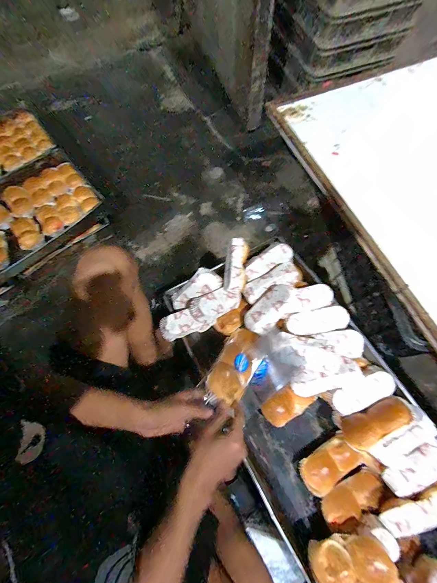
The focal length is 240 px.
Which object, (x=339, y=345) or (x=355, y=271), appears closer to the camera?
(x=339, y=345)

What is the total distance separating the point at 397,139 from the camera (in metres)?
0.718

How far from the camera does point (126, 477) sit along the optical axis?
349 millimetres

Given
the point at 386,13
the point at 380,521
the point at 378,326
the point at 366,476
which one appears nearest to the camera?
the point at 380,521

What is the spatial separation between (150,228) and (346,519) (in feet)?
3.458

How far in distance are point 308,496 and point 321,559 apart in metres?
0.093

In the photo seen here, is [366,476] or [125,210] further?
[125,210]

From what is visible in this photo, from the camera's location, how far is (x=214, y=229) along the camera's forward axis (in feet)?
3.329

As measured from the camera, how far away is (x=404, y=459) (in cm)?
48.3

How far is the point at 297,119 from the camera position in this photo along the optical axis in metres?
0.694

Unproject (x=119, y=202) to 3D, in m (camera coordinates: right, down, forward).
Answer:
(-0.378, -0.339, 0.928)

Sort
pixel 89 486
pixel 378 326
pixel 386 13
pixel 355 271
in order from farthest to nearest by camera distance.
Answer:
pixel 386 13 → pixel 355 271 → pixel 378 326 → pixel 89 486

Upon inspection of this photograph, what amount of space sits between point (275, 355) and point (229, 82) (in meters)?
0.964

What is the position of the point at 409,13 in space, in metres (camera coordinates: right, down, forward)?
(0.687, -0.999, 0.874)

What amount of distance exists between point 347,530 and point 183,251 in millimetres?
933

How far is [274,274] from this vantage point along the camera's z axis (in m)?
0.603

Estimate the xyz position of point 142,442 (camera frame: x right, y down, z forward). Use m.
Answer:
(-0.118, 0.234, 0.376)

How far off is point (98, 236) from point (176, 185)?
0.370 metres

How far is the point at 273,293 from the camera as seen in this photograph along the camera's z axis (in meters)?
0.577

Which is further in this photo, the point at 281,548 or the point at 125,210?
the point at 125,210

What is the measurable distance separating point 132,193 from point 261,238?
0.533m

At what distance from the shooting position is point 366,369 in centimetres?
56.8

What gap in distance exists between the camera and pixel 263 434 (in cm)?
57.9
